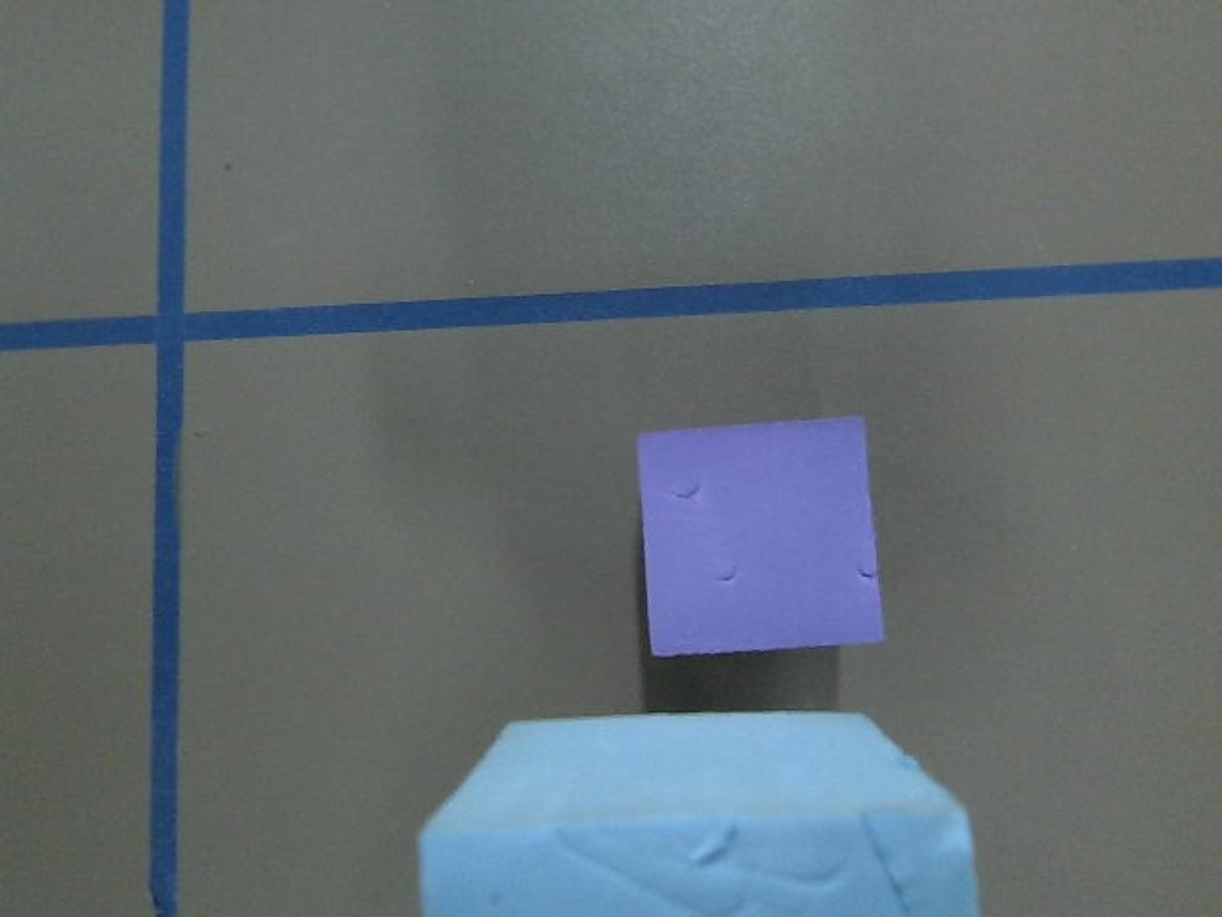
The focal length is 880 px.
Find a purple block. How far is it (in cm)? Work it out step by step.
Position in the image: (760, 562)
Endpoints: (751, 424), (767, 649)
Size in the image = √((767 − 751)² + (649 − 424)²) = 226 px
Real size ≈ 6.0 cm
Depth = focal length × real size ÷ size in the image = 880 × 6.0 ÷ 226 = 23.4 cm
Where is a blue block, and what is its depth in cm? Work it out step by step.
Position in the image: (569, 797)
Endpoints: (436, 814), (965, 814)
Size in the image = 965 − 436 = 529 px
Real size ≈ 8.1 cm
Depth = focal length × real size ÷ size in the image = 880 × 8.1 ÷ 529 = 13.5 cm
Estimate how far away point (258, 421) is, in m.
0.312
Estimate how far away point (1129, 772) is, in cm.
28.4
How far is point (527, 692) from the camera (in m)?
0.300
